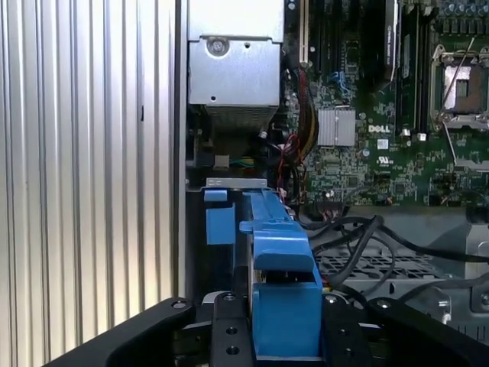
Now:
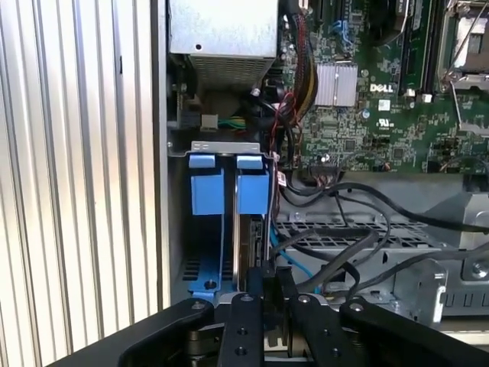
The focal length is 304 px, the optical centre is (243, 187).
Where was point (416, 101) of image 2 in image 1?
[411, 140]
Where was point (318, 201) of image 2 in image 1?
[324, 235]
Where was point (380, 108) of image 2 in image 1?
[379, 147]
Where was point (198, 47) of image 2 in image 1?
[213, 98]
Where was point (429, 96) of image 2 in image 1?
[424, 135]
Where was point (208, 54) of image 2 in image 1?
[221, 104]
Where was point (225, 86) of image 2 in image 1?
[236, 130]
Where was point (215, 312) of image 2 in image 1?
on the gripper
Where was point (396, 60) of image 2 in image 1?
[391, 104]
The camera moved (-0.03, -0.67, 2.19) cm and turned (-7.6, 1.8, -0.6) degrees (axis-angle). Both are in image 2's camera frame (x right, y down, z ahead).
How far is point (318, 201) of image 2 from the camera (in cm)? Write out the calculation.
Same point in image 1: (324, 235)
Lens distortion: small
Without the rotation = (324, 235) rotated by (7.6, -1.8, 0.6) degrees = (313, 195)
Disparity in y = 195 - 201 = -6 px, too small to triangulate
Depth: about 35.6 cm
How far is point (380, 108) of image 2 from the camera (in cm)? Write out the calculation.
Same point in image 1: (379, 147)
Lens distortion: small
Without the rotation = (379, 147) rotated by (7.6, -1.8, 0.6) degrees = (372, 107)
Disparity in x = 372 - 380 = -8 px, too small to triangulate
Depth: about 33.4 cm
